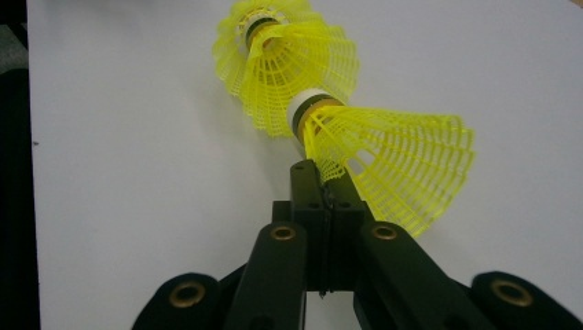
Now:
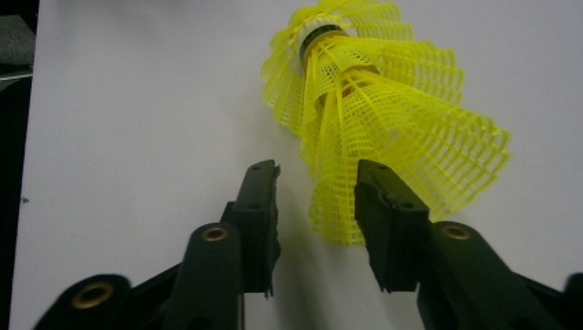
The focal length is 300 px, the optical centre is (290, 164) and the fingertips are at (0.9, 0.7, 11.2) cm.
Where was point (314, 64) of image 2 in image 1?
[255, 47]
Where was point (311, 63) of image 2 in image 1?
[253, 47]
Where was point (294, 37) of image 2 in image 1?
[242, 29]
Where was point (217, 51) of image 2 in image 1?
[180, 39]
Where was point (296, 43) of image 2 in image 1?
[243, 33]
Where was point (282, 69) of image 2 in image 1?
[232, 53]
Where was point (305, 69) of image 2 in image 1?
[249, 52]
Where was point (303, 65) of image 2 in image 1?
[248, 50]
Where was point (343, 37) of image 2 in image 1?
[277, 25]
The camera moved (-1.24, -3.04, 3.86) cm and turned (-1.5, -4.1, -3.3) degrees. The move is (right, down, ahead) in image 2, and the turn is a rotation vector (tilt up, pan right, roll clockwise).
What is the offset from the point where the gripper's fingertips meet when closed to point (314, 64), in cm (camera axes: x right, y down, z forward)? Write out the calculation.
Same point in image 1: (255, 47)
Lens distortion: small
With the camera's turn undone = (255, 47) rotated by (1.5, 4.1, 3.3) degrees = (283, 37)
Disparity in x = 283 - 314 = -31 px
Pixels from centre = 283 - 290 = -7 px
Depth = (focal length · move right - pixels from centre · move ahead) / disparity = (300 · (-1.24) - (-7) · 3.86) / (-31) = (-372 - (-27.02)) / (-31) = -344.98 / (-31) = 11.1 cm
Right of the camera = (x - centre x) · depth / focal length = (314 - 290) · 11.1 / 300 = 0.9 cm
Down from the camera = (y - centre y) · depth / focal length = (64 - 164) · 11.1 / 300 = -3.7 cm
Offset = (right, down, depth) - fingertips = (0.9, -3.7, 11.1) - (0.9, 0.7, 11.2) = (0.0, -4.4, -0.1) cm
Between the fingers? no
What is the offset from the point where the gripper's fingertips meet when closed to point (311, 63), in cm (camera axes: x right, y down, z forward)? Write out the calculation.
Same point in image 1: (253, 47)
Lens distortion: small
With the camera's turn undone = (253, 47) rotated by (1.5, 4.1, 3.3) degrees = (281, 37)
Disparity in x = 281 - 311 = -30 px
Pixels from centre = 281 - 290 = -9 px
Depth = (focal length · move right - pixels from centre · move ahead) / disparity = (300 · (-1.24) - (-9) · 3.86) / (-30) = (-372 - (-34.74)) / (-30) = -337.26 / (-30) = 11.2 cm
Right of the camera = (x - centre x) · depth / focal length = (311 - 290) · 11.2 / 300 = 0.8 cm
Down from the camera = (y - centre y) · depth / focal length = (63 - 164) · 11.2 / 300 = -3.8 cm
Offset = (right, down, depth) - fingertips = (0.8, -3.8, 11.2) - (0.9, 0.7, 11.2) = (-0.1, -4.5, 0.0) cm
Between the fingers? no
